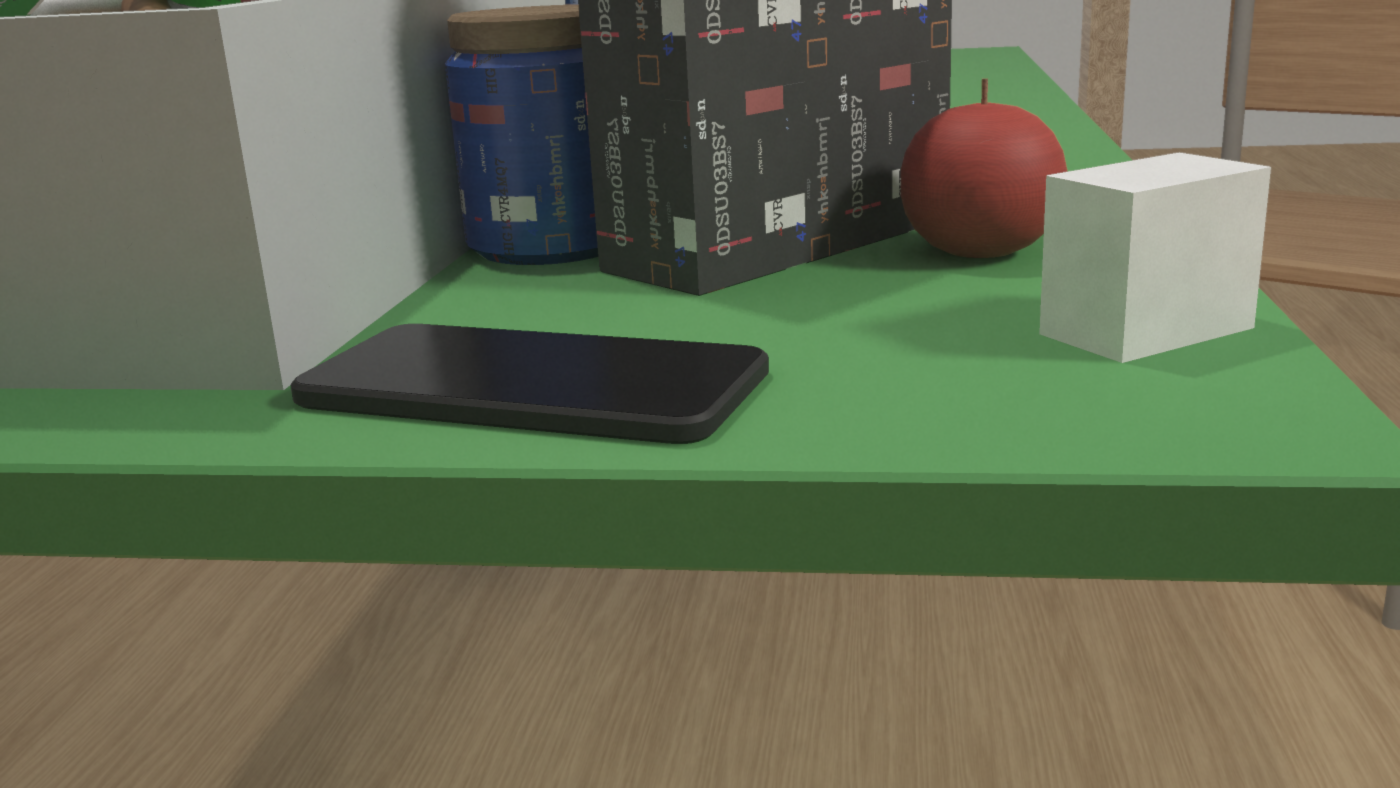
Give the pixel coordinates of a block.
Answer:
(1152, 253)

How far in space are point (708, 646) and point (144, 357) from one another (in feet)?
4.253

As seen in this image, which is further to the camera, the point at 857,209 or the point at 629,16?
the point at 857,209

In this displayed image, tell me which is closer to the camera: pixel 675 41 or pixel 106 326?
pixel 106 326

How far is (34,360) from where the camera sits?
0.428 metres

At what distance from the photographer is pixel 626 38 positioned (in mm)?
487

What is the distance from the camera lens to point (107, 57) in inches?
15.20

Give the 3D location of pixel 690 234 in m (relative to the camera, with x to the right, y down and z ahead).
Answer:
(-0.004, -0.062, 0.490)

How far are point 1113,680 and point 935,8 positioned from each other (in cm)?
117.7

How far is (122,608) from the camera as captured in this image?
183.3 centimetres

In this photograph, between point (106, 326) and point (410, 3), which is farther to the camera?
point (410, 3)

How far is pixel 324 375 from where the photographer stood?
0.403 meters

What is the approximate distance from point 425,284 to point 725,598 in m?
1.289

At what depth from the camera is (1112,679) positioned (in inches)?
60.60

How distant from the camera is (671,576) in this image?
1840 mm

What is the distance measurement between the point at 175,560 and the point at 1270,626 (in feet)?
5.191

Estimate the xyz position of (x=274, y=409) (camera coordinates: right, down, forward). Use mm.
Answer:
(-134, 5, 400)

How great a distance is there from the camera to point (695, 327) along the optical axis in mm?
459
